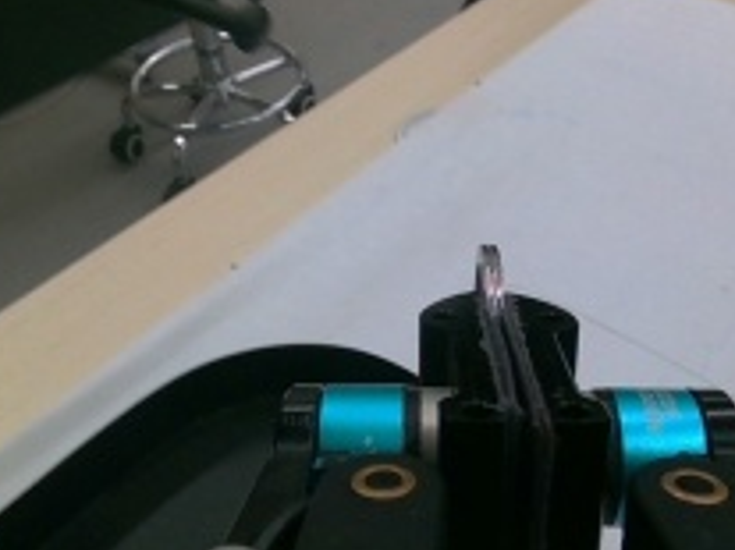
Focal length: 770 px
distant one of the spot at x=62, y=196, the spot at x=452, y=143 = The spot at x=62, y=196
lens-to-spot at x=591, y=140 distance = 16.9 inches
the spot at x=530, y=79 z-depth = 18.7 inches
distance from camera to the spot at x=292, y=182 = 17.3 inches
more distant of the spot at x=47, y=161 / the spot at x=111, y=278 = The spot at x=47, y=161
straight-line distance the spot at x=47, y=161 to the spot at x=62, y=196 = 4.8 inches
